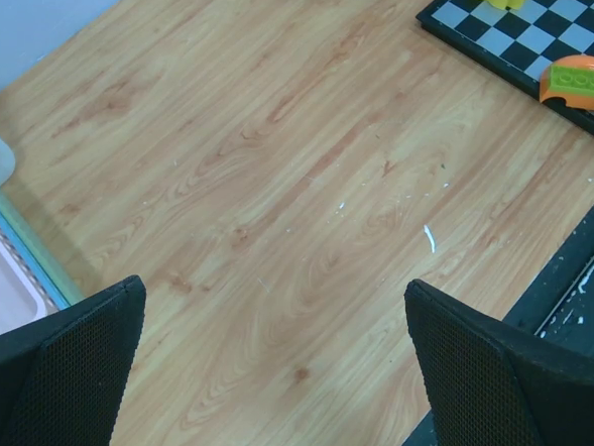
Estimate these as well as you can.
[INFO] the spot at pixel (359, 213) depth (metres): 0.518
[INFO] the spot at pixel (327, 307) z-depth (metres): 0.477
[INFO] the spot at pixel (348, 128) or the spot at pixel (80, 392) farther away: spot at pixel (348, 128)
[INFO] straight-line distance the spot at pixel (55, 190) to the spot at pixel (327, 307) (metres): 0.378
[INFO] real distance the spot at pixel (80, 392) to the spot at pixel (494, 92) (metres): 0.601
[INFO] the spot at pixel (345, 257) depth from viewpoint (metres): 0.498
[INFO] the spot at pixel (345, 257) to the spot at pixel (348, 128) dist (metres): 0.173
